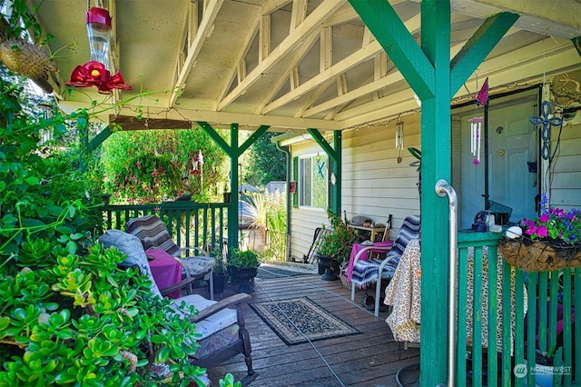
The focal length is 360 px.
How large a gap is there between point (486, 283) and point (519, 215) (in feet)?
5.05

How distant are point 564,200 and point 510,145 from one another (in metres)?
0.78

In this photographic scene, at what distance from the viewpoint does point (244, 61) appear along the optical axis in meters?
4.37

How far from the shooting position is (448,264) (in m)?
1.79

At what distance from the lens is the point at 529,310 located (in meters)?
2.04

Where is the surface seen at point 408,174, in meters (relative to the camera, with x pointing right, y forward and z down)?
(1.67, 5.08, -0.26)

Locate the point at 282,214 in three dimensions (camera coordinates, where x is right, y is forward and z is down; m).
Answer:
(-0.22, 10.17, 0.61)

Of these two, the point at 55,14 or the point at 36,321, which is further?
the point at 55,14

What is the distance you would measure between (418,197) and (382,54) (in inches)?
78.0

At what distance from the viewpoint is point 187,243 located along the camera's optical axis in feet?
16.1

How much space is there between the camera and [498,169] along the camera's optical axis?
371 cm

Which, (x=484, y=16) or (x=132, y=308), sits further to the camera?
(x=484, y=16)

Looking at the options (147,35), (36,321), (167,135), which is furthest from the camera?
(167,135)

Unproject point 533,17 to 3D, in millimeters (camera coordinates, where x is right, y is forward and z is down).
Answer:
(1350, 1989, -977)

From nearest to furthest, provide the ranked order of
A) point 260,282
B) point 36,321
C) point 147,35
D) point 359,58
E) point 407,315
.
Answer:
point 36,321
point 407,315
point 359,58
point 147,35
point 260,282

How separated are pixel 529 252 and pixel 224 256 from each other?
13.1ft

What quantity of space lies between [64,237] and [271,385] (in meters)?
1.85

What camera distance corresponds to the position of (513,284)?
2148mm

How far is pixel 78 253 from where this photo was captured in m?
1.45

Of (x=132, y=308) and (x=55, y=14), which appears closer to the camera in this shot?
(x=132, y=308)

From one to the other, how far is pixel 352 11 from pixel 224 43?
1.74m

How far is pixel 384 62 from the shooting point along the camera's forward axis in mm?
3811

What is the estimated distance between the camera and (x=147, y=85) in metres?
4.79
